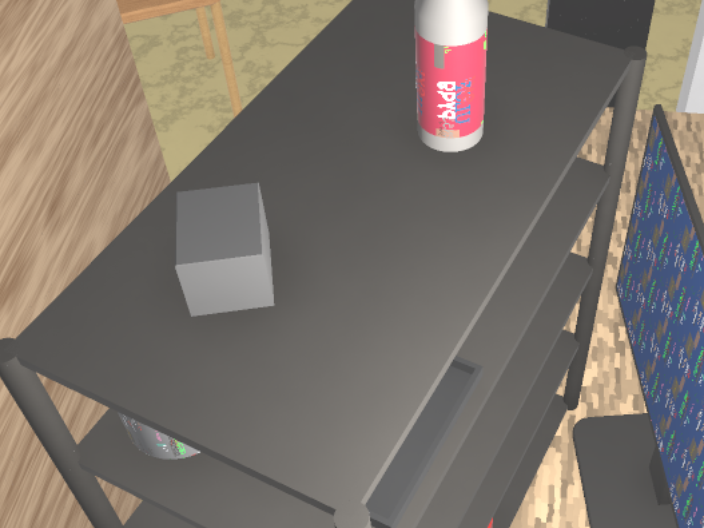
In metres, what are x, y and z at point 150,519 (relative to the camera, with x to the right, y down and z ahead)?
(-0.186, 0.237, 0.898)

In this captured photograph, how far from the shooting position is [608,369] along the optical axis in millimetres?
1320

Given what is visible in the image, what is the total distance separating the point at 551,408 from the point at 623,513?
0.176 metres

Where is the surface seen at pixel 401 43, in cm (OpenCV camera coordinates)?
(4.6, -20.4, 88.0)

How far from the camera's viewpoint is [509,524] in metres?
1.167

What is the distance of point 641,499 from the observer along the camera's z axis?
46.23 inches

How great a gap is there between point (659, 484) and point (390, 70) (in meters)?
0.647

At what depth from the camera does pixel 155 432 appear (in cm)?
73.6

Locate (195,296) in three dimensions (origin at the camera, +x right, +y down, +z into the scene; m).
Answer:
(-0.107, 0.022, 0.665)

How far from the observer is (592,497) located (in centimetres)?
118.2

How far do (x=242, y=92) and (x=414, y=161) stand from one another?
87.25 inches

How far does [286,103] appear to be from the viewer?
0.832 m

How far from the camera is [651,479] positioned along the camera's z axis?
1192mm

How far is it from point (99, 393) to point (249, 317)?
4.35 inches

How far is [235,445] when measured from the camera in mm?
609

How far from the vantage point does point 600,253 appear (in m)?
1.039
